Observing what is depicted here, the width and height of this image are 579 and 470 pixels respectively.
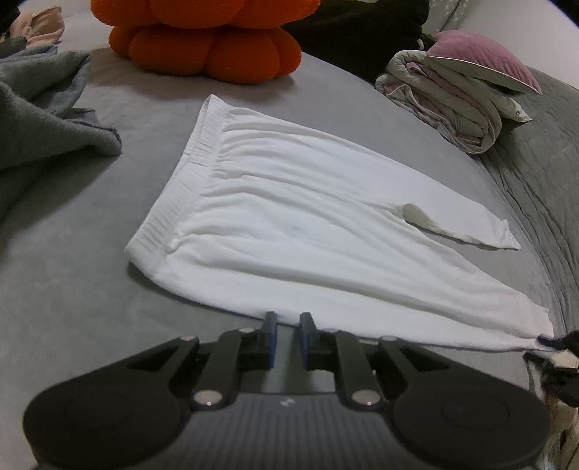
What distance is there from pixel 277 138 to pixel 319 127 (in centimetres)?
12.1

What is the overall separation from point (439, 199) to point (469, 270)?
13.9 cm

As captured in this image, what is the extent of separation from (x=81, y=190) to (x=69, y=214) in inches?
0.95

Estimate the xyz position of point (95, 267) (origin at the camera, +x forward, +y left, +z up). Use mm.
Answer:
(132, 115, -9)

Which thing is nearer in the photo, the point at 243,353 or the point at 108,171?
the point at 243,353

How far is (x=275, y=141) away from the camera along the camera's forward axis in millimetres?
272

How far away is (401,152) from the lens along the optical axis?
446mm

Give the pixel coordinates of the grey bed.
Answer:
(72,289)

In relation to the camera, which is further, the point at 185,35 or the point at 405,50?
the point at 405,50

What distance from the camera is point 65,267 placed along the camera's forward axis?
4.80 inches

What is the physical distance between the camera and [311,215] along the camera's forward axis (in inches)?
8.92

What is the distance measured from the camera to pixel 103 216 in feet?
0.50

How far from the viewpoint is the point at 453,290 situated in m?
0.24

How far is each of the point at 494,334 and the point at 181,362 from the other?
32.9 centimetres

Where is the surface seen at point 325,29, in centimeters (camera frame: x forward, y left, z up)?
(68.5, -13.1, 77.8)

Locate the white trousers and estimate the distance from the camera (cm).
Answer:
(290,217), 21.4 cm

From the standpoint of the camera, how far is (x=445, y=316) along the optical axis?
221 mm

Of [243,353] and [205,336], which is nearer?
[243,353]

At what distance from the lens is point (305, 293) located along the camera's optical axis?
0.591 ft
